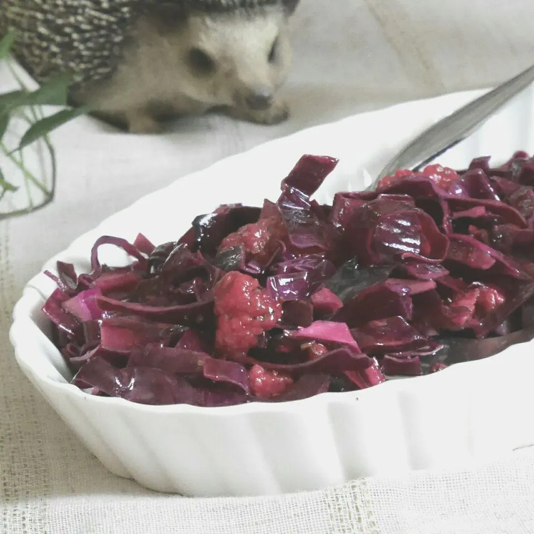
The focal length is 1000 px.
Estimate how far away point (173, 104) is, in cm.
45.2
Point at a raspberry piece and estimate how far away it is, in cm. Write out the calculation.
Location: (242, 312)
Edges: (238, 353), (245, 274)
Size in pixels = √((245 - 238)² + (353 - 274)²) = 79 px
Real size ≈ 2.1 cm
Distance = focal length × real size / size in pixels = 1000 × 2.1 / 79 = 26.6 cm
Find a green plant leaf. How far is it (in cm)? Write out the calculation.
Location: (49, 125)
Edges: (16, 149), (84, 107)
Size in pixels = √((84 - 16)² + (149 - 107)²) = 80 px
Real size ≈ 3.0 cm
Distance = focal length × real size / size in pixels = 1000 × 3.0 / 80 = 37.5 cm
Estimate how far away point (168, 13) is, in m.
0.41
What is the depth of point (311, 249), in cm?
28.6
